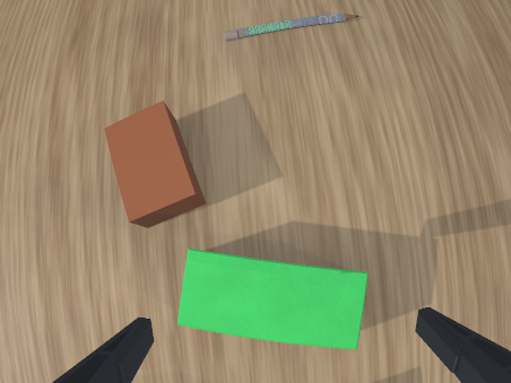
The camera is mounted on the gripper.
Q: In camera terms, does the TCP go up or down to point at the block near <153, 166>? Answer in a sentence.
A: It has to go up to point at the block near <153, 166>.
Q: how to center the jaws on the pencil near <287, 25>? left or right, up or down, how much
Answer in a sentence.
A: Adjust 1.1 centimetres right and 15.8 centimetres up.
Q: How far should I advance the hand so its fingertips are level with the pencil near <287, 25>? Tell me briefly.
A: Approx. 12.6 centimetres.
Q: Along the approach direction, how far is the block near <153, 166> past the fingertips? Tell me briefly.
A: About 7.4 centimetres, forward only.
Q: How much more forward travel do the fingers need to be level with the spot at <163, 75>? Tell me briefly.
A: Around 12.5 centimetres forward.
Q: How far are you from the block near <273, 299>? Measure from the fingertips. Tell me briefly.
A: 4.5 centimetres from the fingertips.
